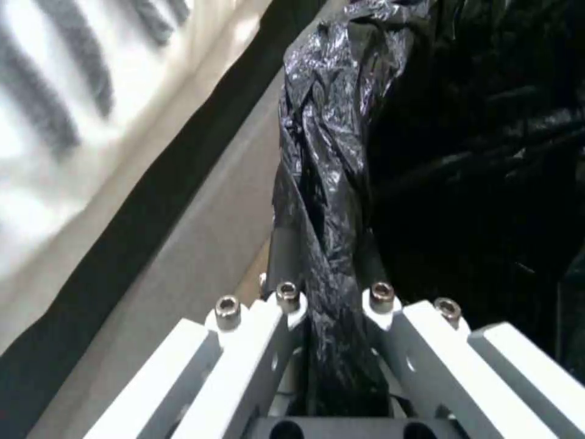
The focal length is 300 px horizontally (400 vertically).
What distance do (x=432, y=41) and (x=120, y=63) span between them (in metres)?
0.224

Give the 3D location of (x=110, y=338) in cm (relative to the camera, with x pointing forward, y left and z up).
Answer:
(30.5, 19.0, -9.1)

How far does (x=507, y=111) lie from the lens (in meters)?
0.166

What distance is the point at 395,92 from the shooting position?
132 mm

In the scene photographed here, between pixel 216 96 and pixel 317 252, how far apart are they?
1.135ft

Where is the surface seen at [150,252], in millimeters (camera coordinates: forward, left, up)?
(334, 162, -26)

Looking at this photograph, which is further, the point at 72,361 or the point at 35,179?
the point at 72,361

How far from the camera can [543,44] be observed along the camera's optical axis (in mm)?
150

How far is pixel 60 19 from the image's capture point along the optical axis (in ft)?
0.654

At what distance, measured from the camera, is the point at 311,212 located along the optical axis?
0.111 meters

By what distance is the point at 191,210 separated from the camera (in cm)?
38.5

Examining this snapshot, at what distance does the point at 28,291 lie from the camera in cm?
20.7

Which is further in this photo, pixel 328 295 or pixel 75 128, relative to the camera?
pixel 75 128

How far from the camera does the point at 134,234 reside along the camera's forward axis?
310mm

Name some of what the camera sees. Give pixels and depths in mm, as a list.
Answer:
- trash bin [341,153]: 109 mm

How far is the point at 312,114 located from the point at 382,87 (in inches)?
1.27

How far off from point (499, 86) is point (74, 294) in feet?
1.108

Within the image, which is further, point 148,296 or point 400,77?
point 148,296
